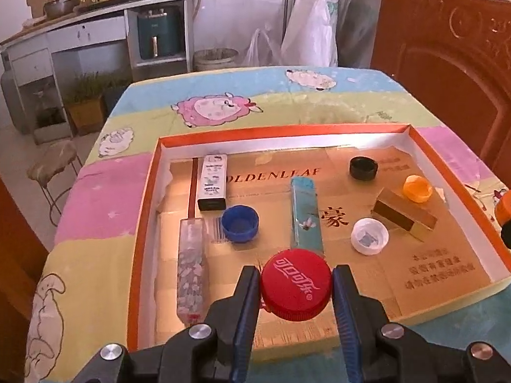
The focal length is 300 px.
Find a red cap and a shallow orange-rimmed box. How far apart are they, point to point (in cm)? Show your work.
Red cap: pixel (296, 281), depth ≈ 11.5 cm
Shallow orange-rimmed box: pixel (496, 259), depth ≈ 22.6 cm
Offset across the image ≈ 18.4 cm
Depth offset = 22.6 - 11.5 = 11.1 cm
Distance = √(offset across the image² + depth offset²) = √(18.4² + 11.1²) = 21.5 cm
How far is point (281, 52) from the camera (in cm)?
148.2
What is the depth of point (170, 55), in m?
1.446
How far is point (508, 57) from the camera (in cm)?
49.1
